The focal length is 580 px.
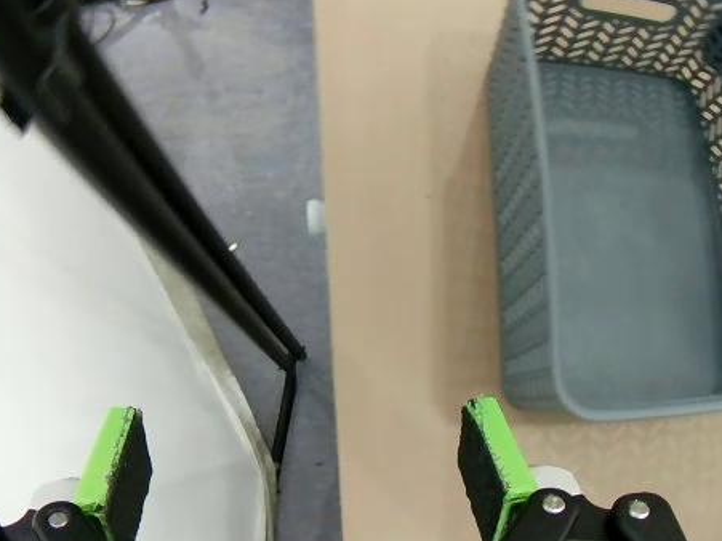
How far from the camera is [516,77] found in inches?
13.86

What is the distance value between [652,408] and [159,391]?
2.409ft

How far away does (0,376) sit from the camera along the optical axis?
0.428 metres

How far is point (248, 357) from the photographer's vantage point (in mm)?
1294

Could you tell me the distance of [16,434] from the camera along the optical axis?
40.7 cm

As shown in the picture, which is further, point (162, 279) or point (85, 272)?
point (162, 279)

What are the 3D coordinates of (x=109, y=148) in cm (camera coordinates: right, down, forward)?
(-11.4, -5.5, 24.2)

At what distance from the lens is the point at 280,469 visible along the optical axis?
1.224 metres

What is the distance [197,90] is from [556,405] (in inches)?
54.15

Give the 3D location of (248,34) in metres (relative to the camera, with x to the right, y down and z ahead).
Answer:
(-0.304, -0.646, 1.480)

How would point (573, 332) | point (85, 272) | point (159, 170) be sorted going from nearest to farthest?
point (159, 170)
point (573, 332)
point (85, 272)

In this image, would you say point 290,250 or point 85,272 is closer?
point 85,272

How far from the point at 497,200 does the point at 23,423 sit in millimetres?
427

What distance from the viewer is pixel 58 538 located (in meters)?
0.082

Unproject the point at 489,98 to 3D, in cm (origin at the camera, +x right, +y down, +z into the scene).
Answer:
(10.3, -13.7, 44.3)

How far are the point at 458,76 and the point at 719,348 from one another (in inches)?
12.03

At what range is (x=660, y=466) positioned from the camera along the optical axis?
37.6 centimetres

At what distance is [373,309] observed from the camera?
0.401 m

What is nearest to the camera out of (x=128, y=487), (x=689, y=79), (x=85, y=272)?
(x=128, y=487)

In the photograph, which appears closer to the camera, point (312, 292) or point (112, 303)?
point (112, 303)

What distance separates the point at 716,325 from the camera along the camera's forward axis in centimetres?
40.2

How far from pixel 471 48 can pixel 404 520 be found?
1.218ft

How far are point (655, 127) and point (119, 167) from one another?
41.9 cm
